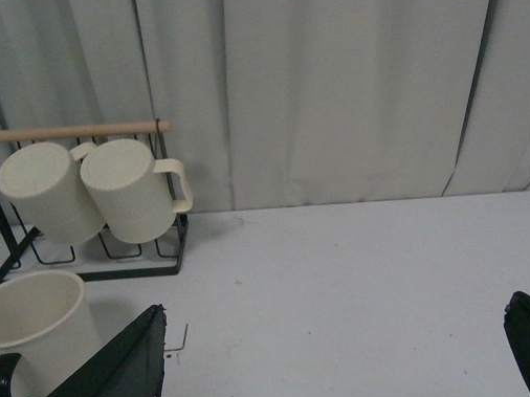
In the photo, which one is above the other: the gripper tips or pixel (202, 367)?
The gripper tips.
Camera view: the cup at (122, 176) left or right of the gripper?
Left.
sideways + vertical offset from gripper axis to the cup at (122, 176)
Left: 17.5 cm and down: 11.1 cm.
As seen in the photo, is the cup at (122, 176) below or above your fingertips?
Above.
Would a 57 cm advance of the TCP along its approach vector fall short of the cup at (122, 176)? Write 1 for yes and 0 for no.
0
